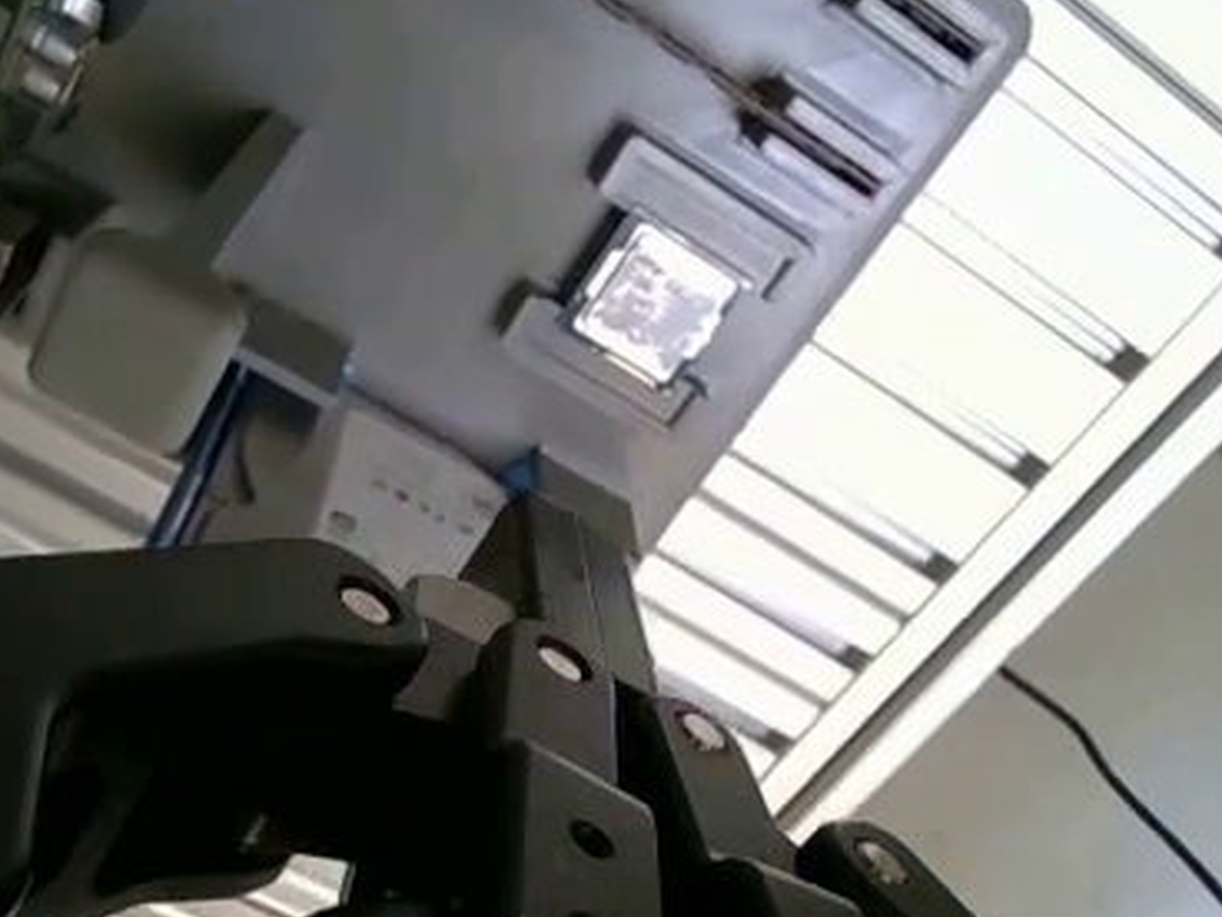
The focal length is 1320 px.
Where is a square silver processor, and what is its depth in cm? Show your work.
Pixel: (655, 300)
Endpoints: (595, 264), (710, 343)
Span in the image = sqrt((710 - 595)^2 + (343 - 264)^2) = 140 px
Real span: about 3.7 cm
Depth = focal length * real span / span in the image = 1320 * 3.7 / 140 = 34.9 cm
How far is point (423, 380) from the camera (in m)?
0.364
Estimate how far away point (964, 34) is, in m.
0.294
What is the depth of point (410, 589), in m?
0.128
